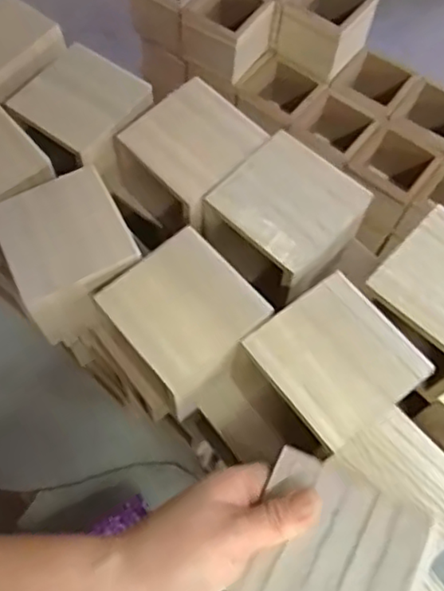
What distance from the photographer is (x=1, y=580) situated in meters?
0.353

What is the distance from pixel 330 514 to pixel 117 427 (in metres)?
0.576

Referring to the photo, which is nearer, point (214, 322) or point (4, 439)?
point (214, 322)

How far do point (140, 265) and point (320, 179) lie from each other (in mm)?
153

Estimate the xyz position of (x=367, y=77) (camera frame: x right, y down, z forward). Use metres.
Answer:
(0.214, -0.327, 0.921)

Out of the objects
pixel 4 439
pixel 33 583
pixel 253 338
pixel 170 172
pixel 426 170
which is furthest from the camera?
pixel 4 439

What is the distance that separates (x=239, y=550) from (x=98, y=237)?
0.220m

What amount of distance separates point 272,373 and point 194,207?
0.139m

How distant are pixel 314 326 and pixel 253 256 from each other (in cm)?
11.0

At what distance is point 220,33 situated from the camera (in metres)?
0.787

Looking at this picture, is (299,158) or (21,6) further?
(21,6)

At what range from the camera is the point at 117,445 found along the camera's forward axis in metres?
0.901

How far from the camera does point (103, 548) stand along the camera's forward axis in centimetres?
36.0

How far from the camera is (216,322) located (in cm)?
42.8

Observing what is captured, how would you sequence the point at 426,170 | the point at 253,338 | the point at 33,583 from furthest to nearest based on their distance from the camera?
1. the point at 426,170
2. the point at 253,338
3. the point at 33,583

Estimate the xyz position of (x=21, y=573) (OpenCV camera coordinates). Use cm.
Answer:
(-11.3, 15.4, 35.5)

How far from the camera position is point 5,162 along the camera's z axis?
0.462 metres

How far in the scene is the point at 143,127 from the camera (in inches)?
19.26

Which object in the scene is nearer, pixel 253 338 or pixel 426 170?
pixel 253 338

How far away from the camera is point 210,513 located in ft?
1.202

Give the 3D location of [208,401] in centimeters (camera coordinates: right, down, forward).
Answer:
(-1.3, 8.0, 49.5)

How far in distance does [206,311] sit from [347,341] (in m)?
0.096

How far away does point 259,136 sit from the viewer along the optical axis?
19.07 inches
